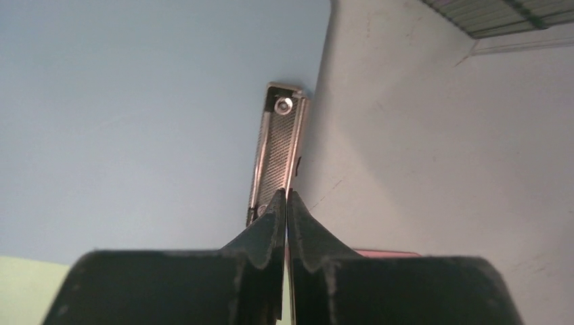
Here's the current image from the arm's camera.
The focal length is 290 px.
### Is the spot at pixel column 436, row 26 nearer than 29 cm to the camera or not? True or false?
true

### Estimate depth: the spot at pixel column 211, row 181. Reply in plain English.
20.7 cm from the camera.

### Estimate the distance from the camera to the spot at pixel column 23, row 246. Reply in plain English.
Somewhere near 22.3 cm.

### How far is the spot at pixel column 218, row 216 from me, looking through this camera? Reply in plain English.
Close to 21.4 cm.

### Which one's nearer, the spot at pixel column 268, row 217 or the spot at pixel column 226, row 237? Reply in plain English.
Should be the spot at pixel column 268, row 217.

